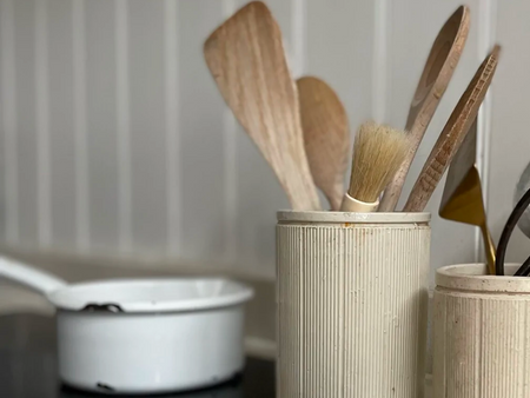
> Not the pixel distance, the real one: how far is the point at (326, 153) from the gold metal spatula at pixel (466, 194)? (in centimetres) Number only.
18.0
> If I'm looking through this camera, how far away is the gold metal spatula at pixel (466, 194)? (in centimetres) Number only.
71.2
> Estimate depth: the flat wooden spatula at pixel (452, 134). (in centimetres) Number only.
69.6
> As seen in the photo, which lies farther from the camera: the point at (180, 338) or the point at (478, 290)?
point at (180, 338)
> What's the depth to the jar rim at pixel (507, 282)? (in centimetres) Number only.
65.8
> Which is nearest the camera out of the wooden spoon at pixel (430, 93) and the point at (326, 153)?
wooden spoon at pixel (430, 93)
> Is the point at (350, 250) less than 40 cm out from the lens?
no
